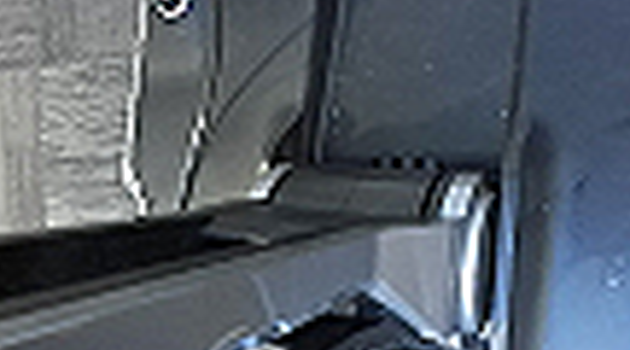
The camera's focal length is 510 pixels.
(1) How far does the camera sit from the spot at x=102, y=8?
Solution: About 101.7 centimeters
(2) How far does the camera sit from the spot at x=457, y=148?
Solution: About 43.6 centimeters
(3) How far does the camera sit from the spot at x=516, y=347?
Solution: About 37.2 centimeters
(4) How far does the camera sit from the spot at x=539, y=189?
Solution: About 37.6 centimeters
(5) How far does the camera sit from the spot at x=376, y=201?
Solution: About 35.3 centimeters
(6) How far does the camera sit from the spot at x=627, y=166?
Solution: About 35.0 centimeters
